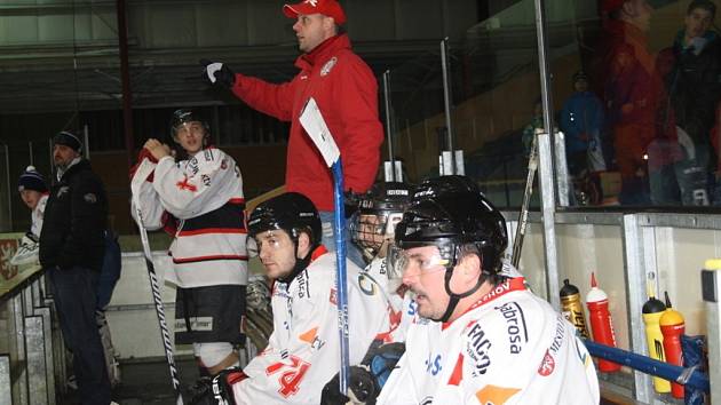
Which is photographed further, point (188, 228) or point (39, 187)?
point (39, 187)

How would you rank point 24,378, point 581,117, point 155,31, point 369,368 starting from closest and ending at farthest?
1. point 369,368
2. point 581,117
3. point 24,378
4. point 155,31

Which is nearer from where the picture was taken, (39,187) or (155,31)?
(39,187)

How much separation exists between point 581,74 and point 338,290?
1.49 m

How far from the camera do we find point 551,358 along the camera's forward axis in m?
2.15

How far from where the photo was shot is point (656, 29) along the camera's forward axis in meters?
3.57

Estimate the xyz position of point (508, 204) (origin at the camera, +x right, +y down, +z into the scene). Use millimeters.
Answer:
(720, 8, 5172)

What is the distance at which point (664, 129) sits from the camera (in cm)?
354

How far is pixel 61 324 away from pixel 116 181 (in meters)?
10.5

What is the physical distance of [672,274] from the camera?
3.46 m

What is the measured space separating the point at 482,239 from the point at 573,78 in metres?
2.08

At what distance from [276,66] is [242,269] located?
909 centimetres

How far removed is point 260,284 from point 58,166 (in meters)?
1.55

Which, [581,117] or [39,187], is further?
[39,187]

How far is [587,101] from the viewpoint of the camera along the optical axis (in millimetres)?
4168

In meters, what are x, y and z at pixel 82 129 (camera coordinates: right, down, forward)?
(-3.33, -0.87, 12.78)

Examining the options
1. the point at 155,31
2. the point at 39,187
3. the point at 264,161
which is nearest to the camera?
the point at 39,187

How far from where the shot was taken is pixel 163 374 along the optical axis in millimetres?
7867

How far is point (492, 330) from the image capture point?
215cm

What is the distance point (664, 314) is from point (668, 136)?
1.95 ft

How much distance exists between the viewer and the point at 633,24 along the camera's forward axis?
3760mm

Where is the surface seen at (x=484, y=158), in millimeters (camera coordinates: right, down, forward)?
(644, -228, 5516)

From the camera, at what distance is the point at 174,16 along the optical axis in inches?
540
